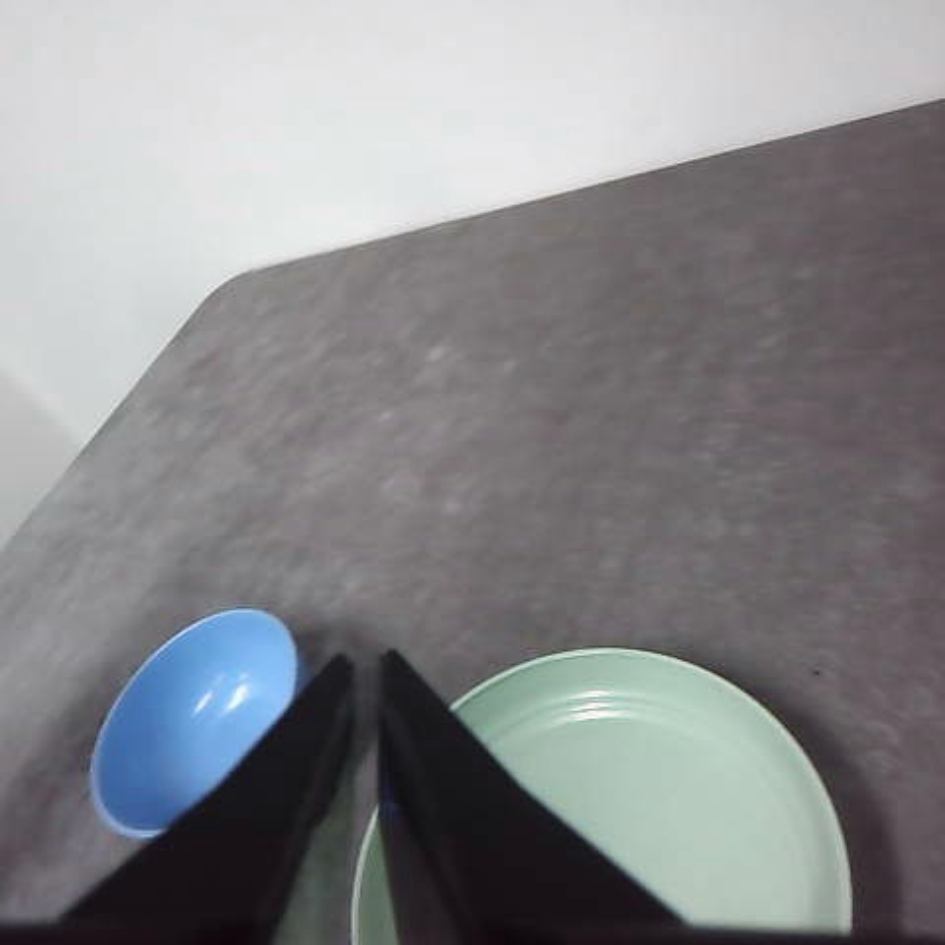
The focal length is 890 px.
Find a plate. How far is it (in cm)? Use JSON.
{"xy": [632, 796], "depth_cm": 38.1}
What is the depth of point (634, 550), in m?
0.472
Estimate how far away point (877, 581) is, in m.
0.392
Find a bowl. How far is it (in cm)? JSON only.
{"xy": [195, 717], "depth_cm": 54.0}
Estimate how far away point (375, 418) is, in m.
0.692
